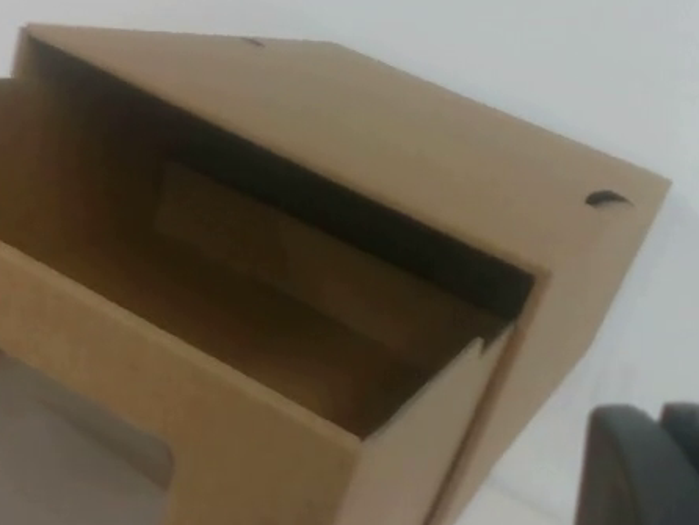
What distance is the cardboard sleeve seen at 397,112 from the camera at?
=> roughly 582 millimeters
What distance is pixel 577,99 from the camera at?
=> roughly 697 millimeters
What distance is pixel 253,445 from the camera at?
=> roughly 232 millimeters
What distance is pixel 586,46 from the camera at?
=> roughly 686 millimeters
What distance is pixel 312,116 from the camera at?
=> roughly 498 millimeters
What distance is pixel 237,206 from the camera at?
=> roughly 604 millimeters
